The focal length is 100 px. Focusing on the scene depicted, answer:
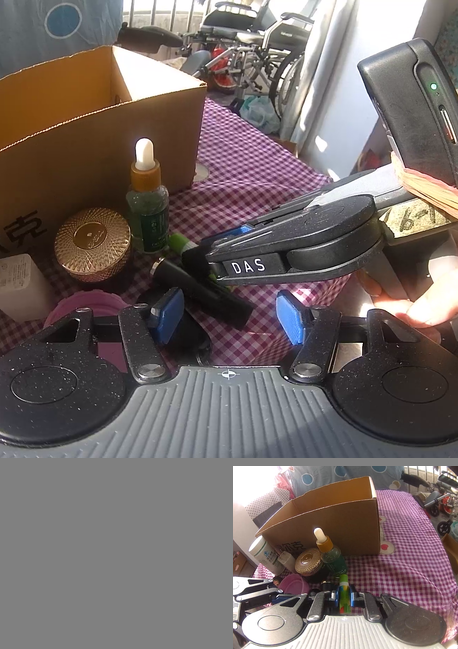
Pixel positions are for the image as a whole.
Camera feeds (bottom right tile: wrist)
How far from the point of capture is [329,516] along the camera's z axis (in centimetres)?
13.4

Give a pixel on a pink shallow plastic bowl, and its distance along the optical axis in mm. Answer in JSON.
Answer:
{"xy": [292, 585], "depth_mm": 192}

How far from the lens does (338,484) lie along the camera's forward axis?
25.0cm

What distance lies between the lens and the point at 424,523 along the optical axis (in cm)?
20.1

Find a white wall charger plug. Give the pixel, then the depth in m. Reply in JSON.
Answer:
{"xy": [285, 560], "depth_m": 0.183}

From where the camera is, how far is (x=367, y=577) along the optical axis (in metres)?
0.17

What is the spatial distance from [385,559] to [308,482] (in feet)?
5.49

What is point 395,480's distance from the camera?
922 mm

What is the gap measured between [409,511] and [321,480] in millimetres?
1454

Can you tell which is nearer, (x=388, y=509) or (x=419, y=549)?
(x=419, y=549)

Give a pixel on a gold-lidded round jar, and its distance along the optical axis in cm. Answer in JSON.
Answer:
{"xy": [308, 563], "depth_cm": 16.2}

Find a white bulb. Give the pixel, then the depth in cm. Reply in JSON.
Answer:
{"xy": [320, 535], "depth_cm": 12.2}

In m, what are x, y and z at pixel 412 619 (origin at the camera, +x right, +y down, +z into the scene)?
(0.043, 0.036, 0.049)

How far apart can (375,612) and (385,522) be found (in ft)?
0.78

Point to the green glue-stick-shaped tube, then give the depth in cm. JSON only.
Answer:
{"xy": [344, 595], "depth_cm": 13.0}

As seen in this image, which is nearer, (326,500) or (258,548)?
(258,548)

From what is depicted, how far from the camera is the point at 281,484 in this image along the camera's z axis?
1121 mm

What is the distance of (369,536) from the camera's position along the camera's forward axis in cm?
15.3

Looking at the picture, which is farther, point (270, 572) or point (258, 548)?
point (270, 572)

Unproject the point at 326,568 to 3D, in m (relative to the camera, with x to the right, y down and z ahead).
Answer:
(-0.032, 0.011, 0.181)

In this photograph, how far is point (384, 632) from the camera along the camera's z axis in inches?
1.76

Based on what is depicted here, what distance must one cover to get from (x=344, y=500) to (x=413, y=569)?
0.906 feet

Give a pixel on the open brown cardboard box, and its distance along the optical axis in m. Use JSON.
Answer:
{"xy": [345, 522], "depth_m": 0.140}
